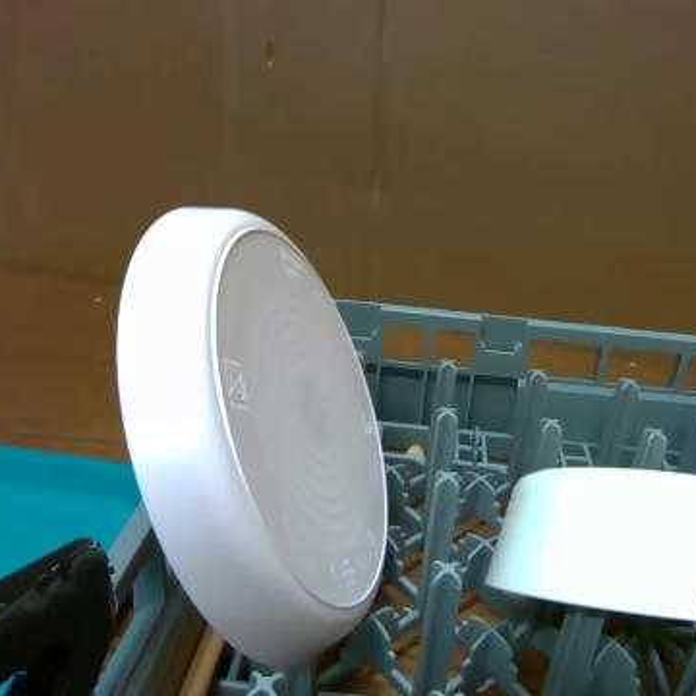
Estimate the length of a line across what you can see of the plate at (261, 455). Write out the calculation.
Physical span ≈ 15.9 cm
Edges: (192, 209), (311, 658)
Span in the image = √((311 − 192)² + (658 − 209)²) = 465 px
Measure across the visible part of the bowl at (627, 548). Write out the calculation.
Physical span ≈ 5.1 cm
Edges: (626, 613), (647, 469)
Span in the image = √((647 − 626)² + (613 − 469)²) = 146 px
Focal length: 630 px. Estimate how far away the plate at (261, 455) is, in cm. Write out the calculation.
Depth = focal length × physical span ÷ span in the image = 630 × 15.9 ÷ 465 = 21.5 cm
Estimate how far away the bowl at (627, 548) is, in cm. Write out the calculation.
Depth = focal length × physical span ÷ span in the image = 630 × 5.1 ÷ 146 = 22.0 cm
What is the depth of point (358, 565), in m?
0.247
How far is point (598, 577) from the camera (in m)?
0.207
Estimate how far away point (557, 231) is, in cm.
58.8
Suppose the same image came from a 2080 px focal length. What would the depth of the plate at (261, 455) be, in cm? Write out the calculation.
Depth = focal length × physical span ÷ span in the image = 2080 × 15.9 ÷ 465 = 71.1 cm
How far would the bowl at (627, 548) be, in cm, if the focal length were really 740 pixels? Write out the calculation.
Depth = focal length × physical span ÷ span in the image = 740 × 5.1 ÷ 146 = 25.8 cm
